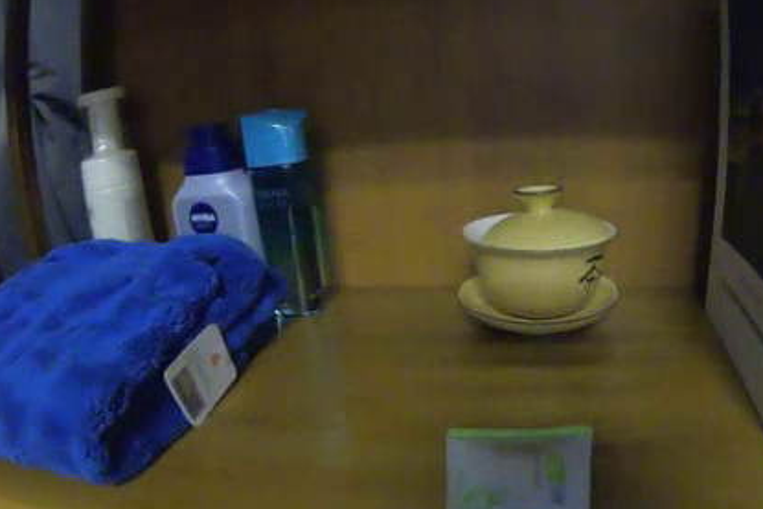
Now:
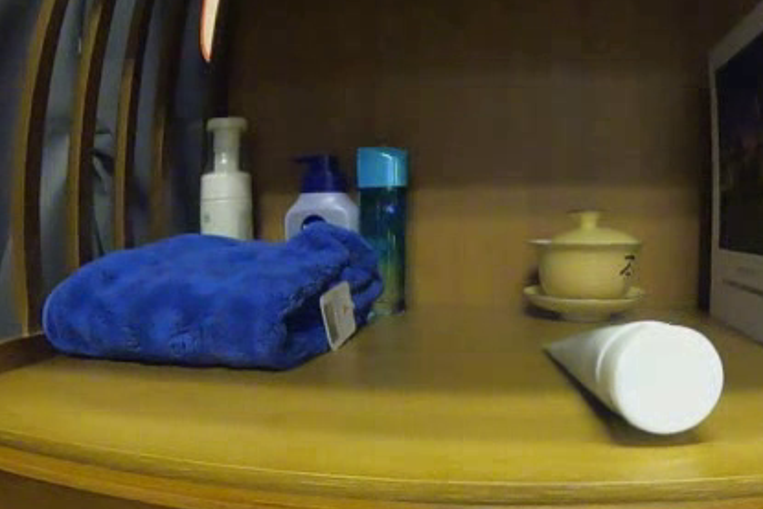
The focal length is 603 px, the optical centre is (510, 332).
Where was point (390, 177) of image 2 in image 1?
[284, 153]
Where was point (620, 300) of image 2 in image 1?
[578, 314]
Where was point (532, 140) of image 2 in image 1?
[477, 82]
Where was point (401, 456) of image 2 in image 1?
out of view
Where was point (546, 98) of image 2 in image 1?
[495, 24]
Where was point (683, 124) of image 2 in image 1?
[684, 57]
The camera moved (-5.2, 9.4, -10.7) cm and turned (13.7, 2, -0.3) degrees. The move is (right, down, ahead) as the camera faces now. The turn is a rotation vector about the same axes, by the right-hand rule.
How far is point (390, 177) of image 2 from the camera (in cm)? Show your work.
Match in image 1: (284, 153)
Lens distortion: too large to triangulate
Estimated depth ≈ 44.0 cm
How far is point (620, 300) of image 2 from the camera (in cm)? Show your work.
Match in image 1: (578, 314)
Lens distortion: small
Corrected for the turn = (578, 314) rotated by (-13.7, -2, 0.3) degrees = (558, 460)
Parallax in y = 460 - 300 = 160 px
Pixels from centre = 460 - 332 = 128 px
Depth = (focal length × move down - pixels from centre × move ahead) / parallax = (603 × 9.4 - 128 × (-10.7)) / 160 = (5668.2 - (-1369.6)) / 160 = 7037.8 / 160 = 44.0 cm
